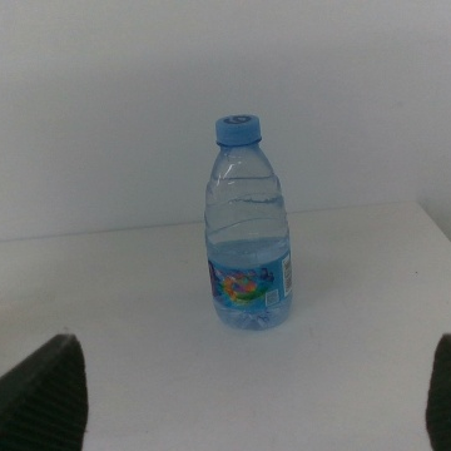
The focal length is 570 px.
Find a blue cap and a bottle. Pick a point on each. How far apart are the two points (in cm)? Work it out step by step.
Blue cap: at (237, 127), depth ~ 39.3 cm
Bottle: at (246, 212), depth ~ 40.7 cm
Gap across the image ~ 5.9 cm
Depth gap = 40.7 - 39.3 = 1.4 cm
Total distance = sqrt(gap across the image**2 + depth gap**2) = sqrt(5.9**2 + 1.4**2) = 6.1 cm
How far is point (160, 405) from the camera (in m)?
0.381
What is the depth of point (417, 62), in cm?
58.1
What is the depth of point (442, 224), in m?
0.665
